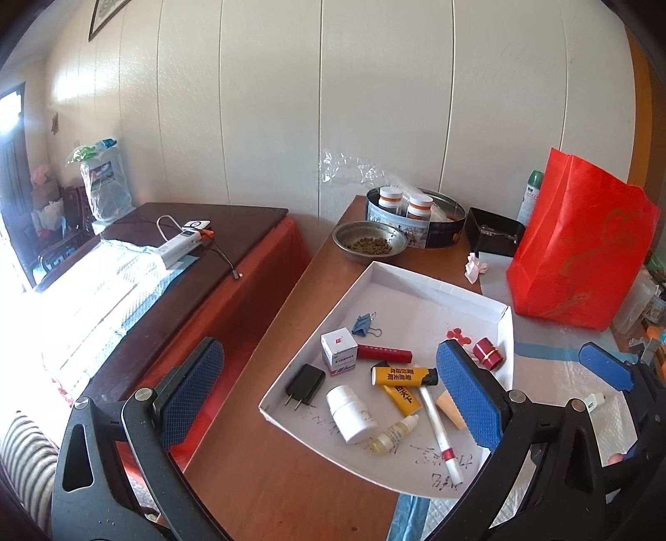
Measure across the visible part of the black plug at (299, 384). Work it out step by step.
Actual size ~ 3.1 cm
Opposite edges: (291, 379), (315, 394)
Size in pixels = sqrt((315 - 291)**2 + (394 - 379)**2) = 28 px
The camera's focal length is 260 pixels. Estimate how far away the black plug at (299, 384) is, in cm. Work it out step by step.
Distance from the camera = focal length * actual size / size in pixels = 260 * 3.1 / 28 = 28.8 cm
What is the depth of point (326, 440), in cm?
22.9
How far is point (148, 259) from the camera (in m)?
0.618
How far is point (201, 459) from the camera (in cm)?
19.5
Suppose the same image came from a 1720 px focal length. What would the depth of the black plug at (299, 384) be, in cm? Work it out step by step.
Distance from the camera = focal length * actual size / size in pixels = 1720 * 3.1 / 28 = 190.4 cm
